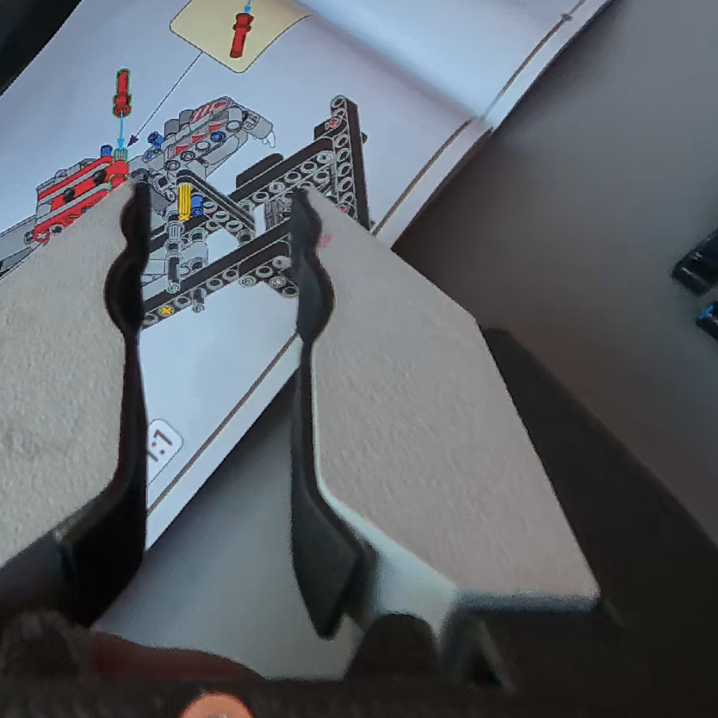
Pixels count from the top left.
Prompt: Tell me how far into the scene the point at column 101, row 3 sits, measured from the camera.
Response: Around 7.7 in

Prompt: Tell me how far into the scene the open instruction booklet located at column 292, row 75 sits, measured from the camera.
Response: Around 7.6 in

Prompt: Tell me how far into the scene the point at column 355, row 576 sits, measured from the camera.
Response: Around 3.0 in

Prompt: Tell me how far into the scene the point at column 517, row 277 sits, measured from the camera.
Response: Around 8.3 in

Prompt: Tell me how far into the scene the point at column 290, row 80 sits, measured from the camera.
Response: Around 7.6 in

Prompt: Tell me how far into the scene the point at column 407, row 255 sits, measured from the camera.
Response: Around 8.2 in

